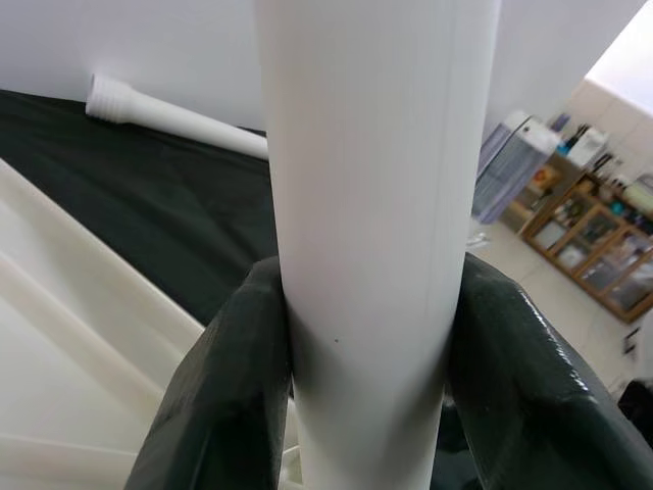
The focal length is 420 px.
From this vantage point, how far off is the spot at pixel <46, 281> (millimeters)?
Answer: Maybe 287 mm.
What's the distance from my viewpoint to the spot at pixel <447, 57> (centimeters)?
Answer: Looks like 5.8 cm.
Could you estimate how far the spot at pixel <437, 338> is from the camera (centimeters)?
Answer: About 7.3 cm.
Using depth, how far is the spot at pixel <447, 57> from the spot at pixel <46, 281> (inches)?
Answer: Straight line: 12.5 in.
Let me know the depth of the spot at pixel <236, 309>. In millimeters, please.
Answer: Somewhere near 70 mm.
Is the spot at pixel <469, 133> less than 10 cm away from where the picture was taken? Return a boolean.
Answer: True
